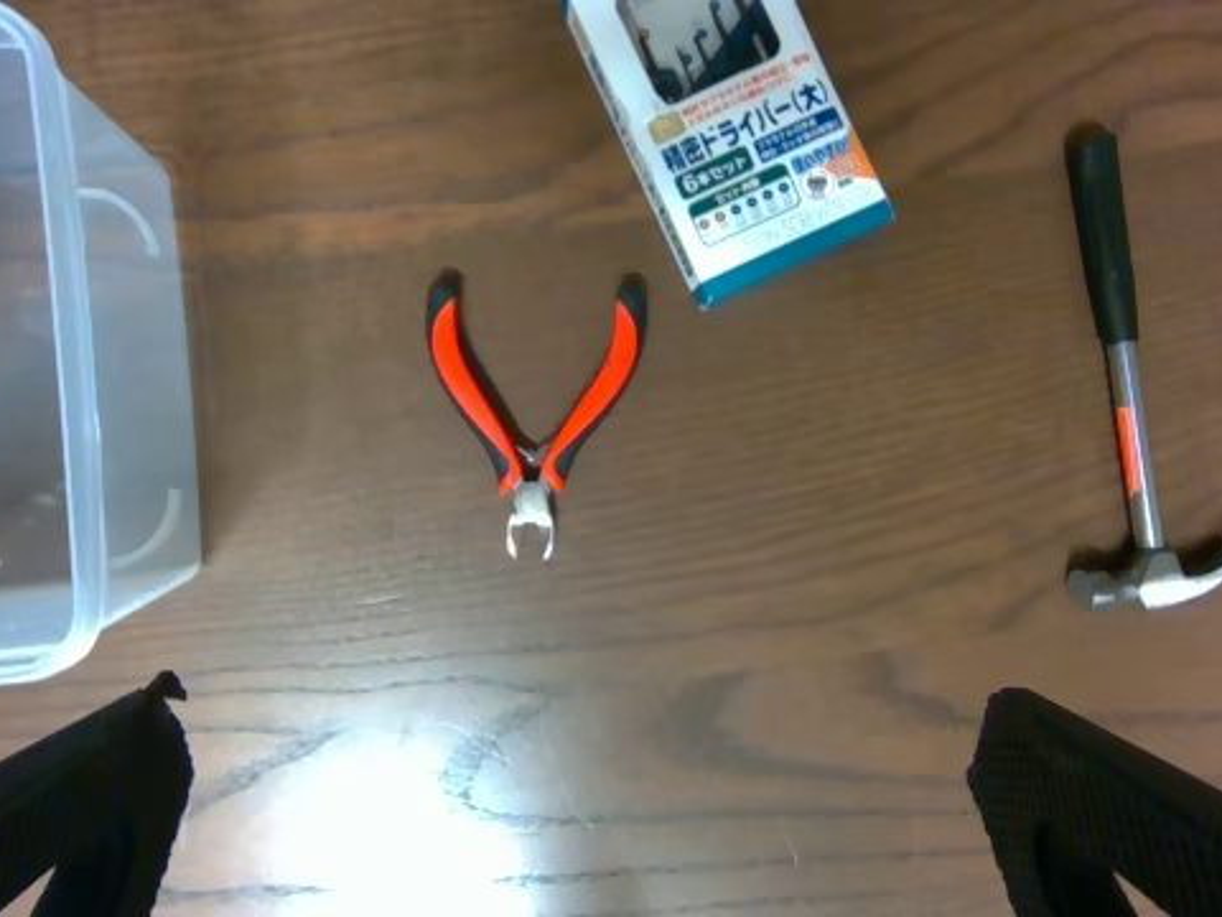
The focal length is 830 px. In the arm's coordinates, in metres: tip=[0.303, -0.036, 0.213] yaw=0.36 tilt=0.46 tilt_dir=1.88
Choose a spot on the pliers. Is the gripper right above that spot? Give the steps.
Pliers: at (533, 469)
Spot straight below the gripper: (559, 562)
Gap right in the picture: about -0.011 m
Gap up in the picture: about 0.036 m
Picture right, in the arm's axes = (cos(yaw), sin(yaw)) = (cos(0.36), sin(0.36)) = (0.936, 0.352)
Picture up, in the arm's axes = (-sin(yaw), cos(yaw)) = (-0.352, 0.936)
Move = gap right * picture right + gap up * picture up = -0.011 * (0.936, 0.352) + 0.036 * (-0.352, 0.936) = (-0.023, 0.030) m
Goal = tip + move = (0.303, -0.036) + (-0.023, 0.030) = (0.280, -0.006) m
Length of the move = sqrt((-0.023)^2 + 0.030^2) = 0.038 m
Lined up (within 0.02 m)? 0.038 >= 0.02, so no
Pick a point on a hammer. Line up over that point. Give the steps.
Hammer: at (1154, 584)
Spot straight below the gripper: (559, 562)
Gap right in the picture: about 0.223 m
Gap up in the picture: about -0.005 m
Picture right, in the arm's axes = (cos(yaw), sin(yaw)) = (cos(0.36), sin(0.36)) = (0.936, 0.352)
Picture up, in the arm's axes = (-sin(yaw), cos(yaw)) = (-0.352, 0.936)
Move = gap right * picture right + gap up * picture up = 0.223 * (0.936, 0.352) + (-0.005) * (-0.352, 0.936) = (0.210, 0.074) m
Goal = tip + move = (0.303, -0.036) + (0.210, 0.074) = (0.513, 0.038) m
Length of the move = sqrt(0.210^2 + 0.074^2) = 0.223 m
Already lined up (within 0.02 m)? 0.223 >= 0.02, so no
